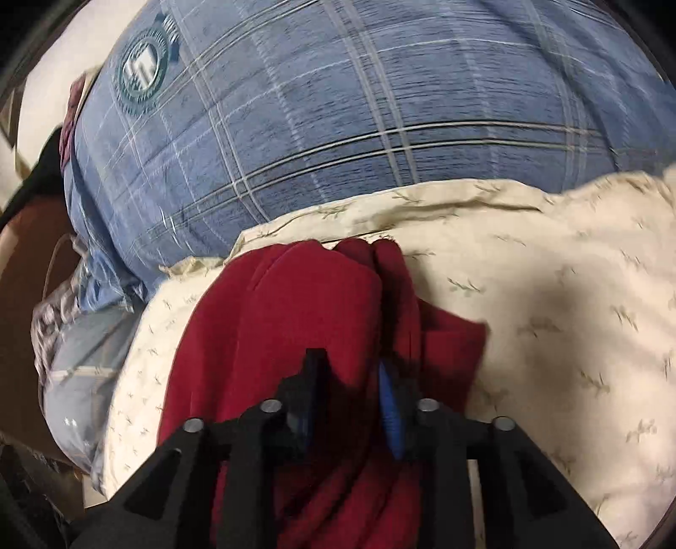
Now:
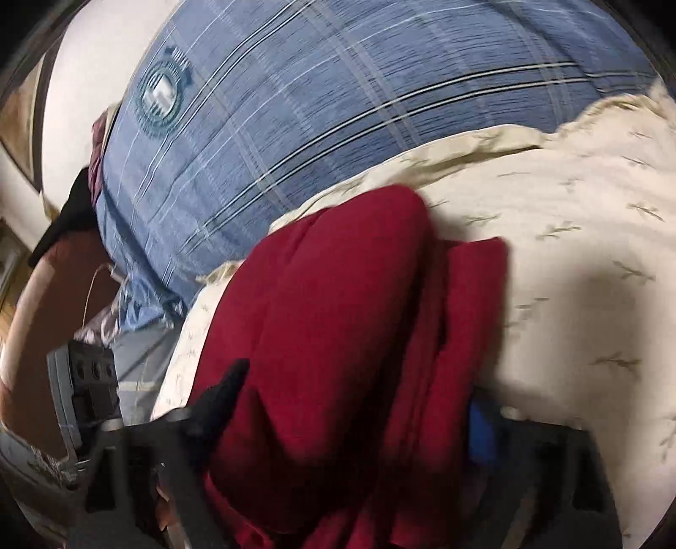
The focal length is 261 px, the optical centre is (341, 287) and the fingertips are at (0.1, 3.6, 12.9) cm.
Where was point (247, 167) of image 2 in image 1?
[225, 166]
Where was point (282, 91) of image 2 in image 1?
[276, 90]
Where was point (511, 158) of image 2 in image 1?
[506, 217]
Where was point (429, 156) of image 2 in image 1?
[424, 197]
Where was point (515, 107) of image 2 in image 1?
[526, 164]
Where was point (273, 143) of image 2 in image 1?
[257, 146]
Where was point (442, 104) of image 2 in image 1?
[451, 145]
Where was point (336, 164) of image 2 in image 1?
[322, 183]
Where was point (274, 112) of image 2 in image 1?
[264, 112]
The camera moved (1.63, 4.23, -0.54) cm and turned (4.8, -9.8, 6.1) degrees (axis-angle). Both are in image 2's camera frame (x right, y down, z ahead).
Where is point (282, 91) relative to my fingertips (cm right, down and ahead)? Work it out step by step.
Same point in image 1: (276, 90)
Lens distortion: too large to triangulate
Estimated depth ≈ 18.9 cm
Right of the camera ≈ -5.5 cm
Down from the camera ≈ -18.3 cm
From the fingertips = (right, down, depth) − fingertips = (-5.5, -18.3, 18.9) − (0.1, 3.6, 12.9) = (-5.6, -21.9, 6.0) cm
Between the fingers? no
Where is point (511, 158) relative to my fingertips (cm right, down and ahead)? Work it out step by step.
Same point in image 1: (506, 217)
Lens distortion: too large to triangulate
Estimated depth ≈ 14.5 cm
Right of the camera ≈ 12.5 cm
Down from the camera ≈ -9.5 cm
From the fingertips = (right, down, depth) − fingertips = (12.5, -9.5, 14.5) − (0.1, 3.6, 12.9) = (12.4, -13.1, 1.6) cm
Between the fingers? no
